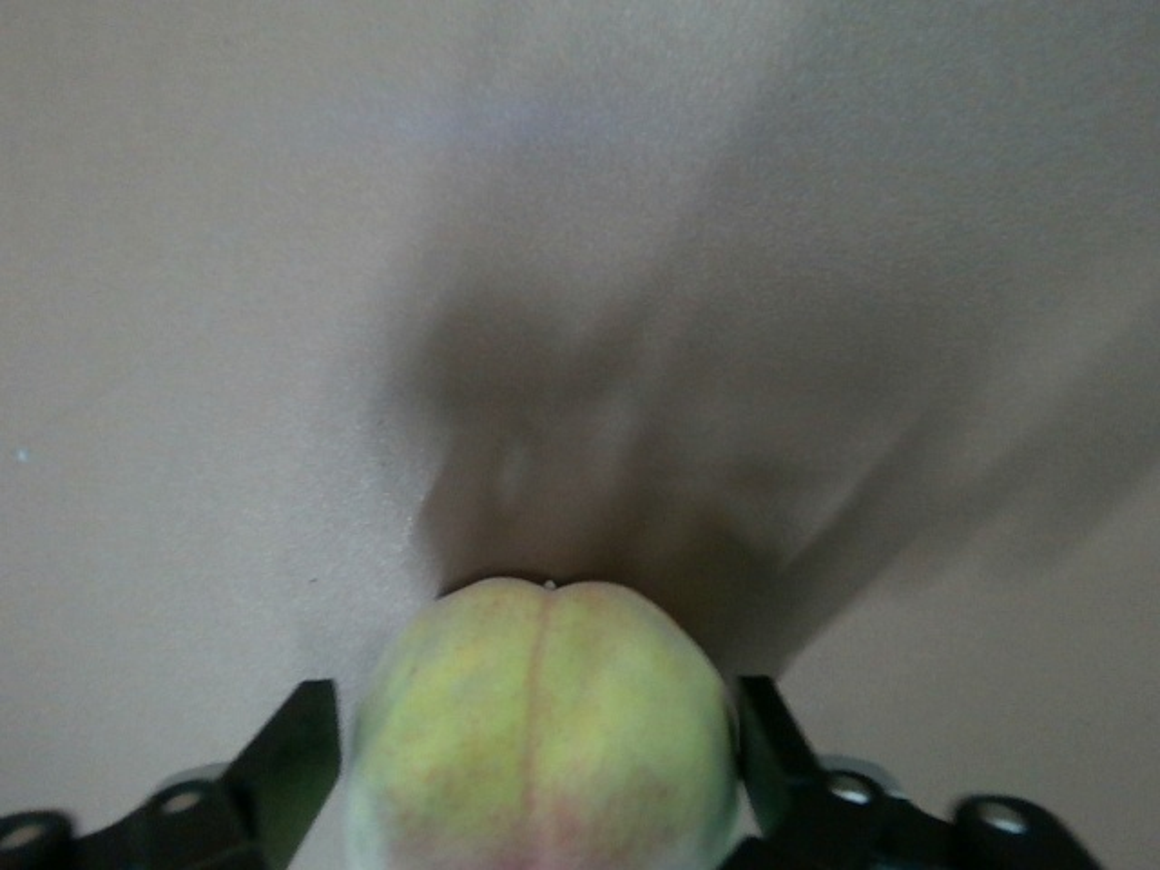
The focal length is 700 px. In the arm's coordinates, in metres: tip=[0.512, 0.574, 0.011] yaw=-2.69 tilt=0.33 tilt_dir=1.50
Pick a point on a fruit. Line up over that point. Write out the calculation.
Fruit: pixel (546, 729)
Going straight down, the gripper lands at: (546, 665)
Error right in the picture: about 0.010 m
Error up in the picture: about 0.025 m (measured parallel to the ground, though from here the point appears below the landing spot)
Picture right, in the arm's axes = (cos(yaw), sin(yaw)) = (cos(-2.69), sin(-2.69)) = (-0.900, -0.436)
Picture up, in the arm's axes = (-sin(yaw), cos(yaw)) = (0.436, -0.900)
Move = error right * picture right + error up * picture up = 0.010 * (-0.900, -0.436) + 0.025 * (0.436, -0.900) = (0.002, -0.027) m
Goal = tip + move = (0.512, 0.574) + (0.002, -0.027) = (0.514, 0.547) m
Distance to move = sqrt(0.002^2 + (-0.027)^2) = 0.027 m
Already lined up (within 0.02 m)? 0.027 >= 0.02, so no
